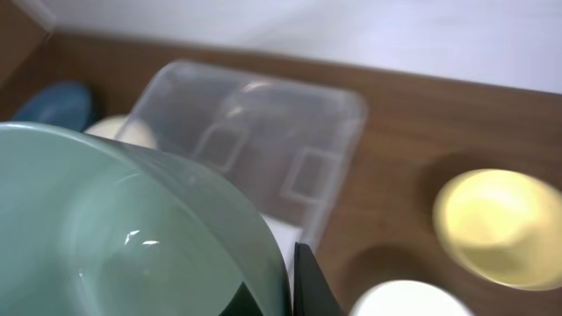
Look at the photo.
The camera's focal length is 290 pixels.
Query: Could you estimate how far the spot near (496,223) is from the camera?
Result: 32.7 cm
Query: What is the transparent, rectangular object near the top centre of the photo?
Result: A clear plastic container
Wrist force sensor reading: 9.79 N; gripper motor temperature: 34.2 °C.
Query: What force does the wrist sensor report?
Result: 9.79 N
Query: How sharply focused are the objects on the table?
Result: The objects on the table are noticeably blurred.
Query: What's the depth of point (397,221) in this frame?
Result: 35.8 cm
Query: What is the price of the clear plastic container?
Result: The price of the container cannot be determined from this photo.
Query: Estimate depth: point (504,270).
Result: 29.9 cm
